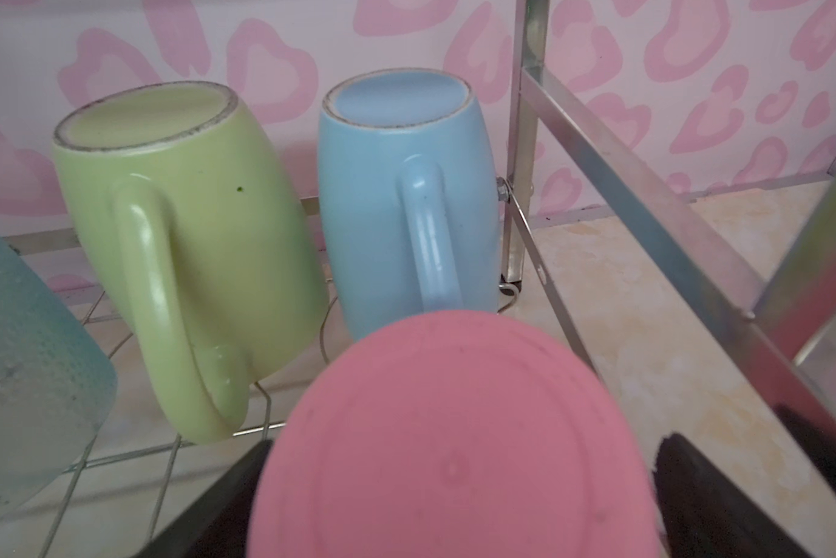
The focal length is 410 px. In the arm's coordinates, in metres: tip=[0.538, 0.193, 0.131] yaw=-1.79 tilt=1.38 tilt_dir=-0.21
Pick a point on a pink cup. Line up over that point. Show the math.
Pink cup: pixel (455, 463)
Where the gripper would land: (461, 462)
Error right in the picture ~ 0.001 m
Error up in the picture ~ -0.016 m
Picture right, in the arm's axes = (cos(yaw), sin(yaw)) = (cos(-1.79), sin(-1.79)) = (-0.217, -0.976)
Picture up, in the arm's axes = (-sin(yaw), cos(yaw)) = (0.976, -0.217)
Move = error right * picture right + error up * picture up = 0.001 * (-0.217, -0.976) + (-0.016) * (0.976, -0.217) = (-0.016, 0.002) m
Goal = tip + move = (0.538, 0.193) + (-0.016, 0.002) = (0.522, 0.195) m
Length of the move = sqrt((-0.016)**2 + 0.002**2) = 0.016 m
Lined up to begin with (within 0.02 m)? 0.016 < 0.02, so yes
